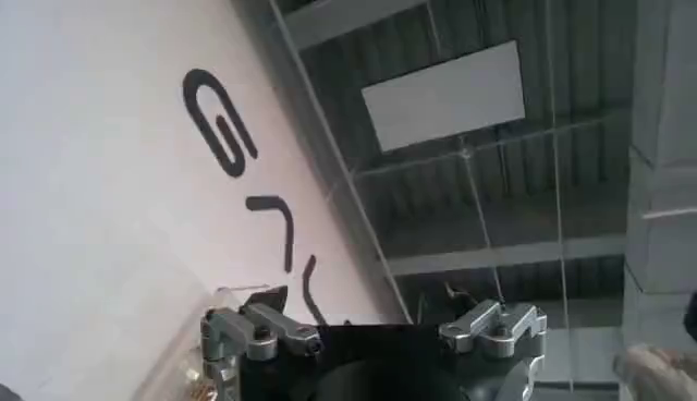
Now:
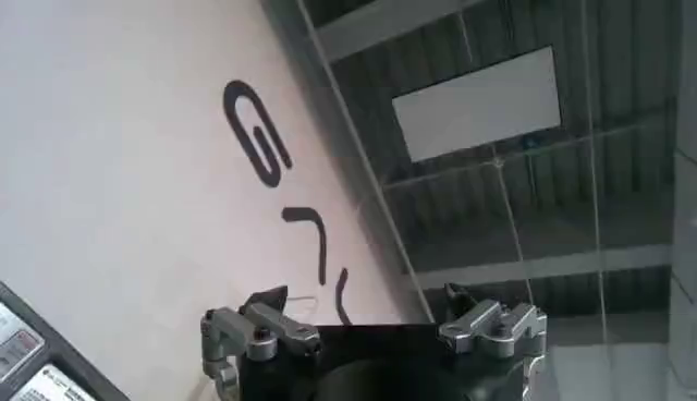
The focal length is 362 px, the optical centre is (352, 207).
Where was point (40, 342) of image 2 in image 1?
out of view
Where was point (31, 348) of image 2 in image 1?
out of view
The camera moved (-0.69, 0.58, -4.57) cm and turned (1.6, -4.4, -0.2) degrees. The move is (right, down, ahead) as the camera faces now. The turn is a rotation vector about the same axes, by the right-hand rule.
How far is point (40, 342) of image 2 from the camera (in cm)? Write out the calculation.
In image 1: out of view, so can't triangulate
Estimated depth: about 37.2 cm
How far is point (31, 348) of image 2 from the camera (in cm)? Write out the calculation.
In image 1: out of view, so can't triangulate
Estimated depth: about 36.5 cm
